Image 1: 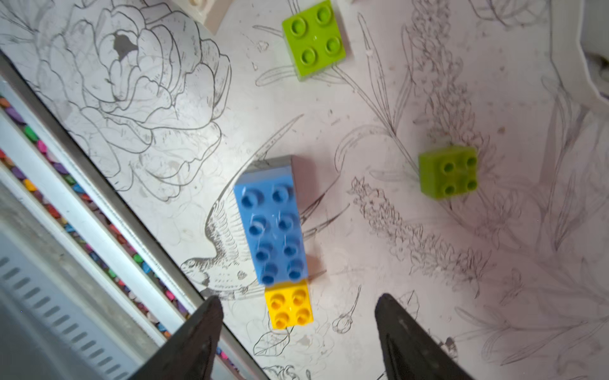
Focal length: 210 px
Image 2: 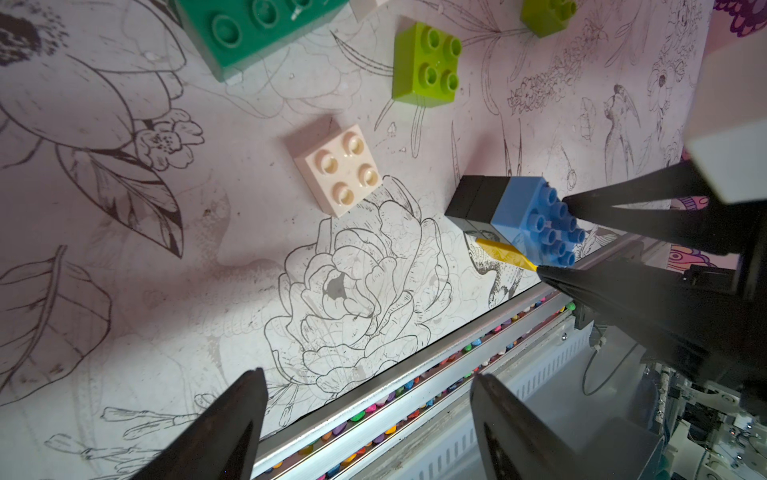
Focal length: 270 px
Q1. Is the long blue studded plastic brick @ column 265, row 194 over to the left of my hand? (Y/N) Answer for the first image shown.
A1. Y.

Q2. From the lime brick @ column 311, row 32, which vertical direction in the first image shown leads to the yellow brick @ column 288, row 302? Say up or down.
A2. down

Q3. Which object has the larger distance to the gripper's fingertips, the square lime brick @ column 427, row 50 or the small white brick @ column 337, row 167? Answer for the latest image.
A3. square lime brick

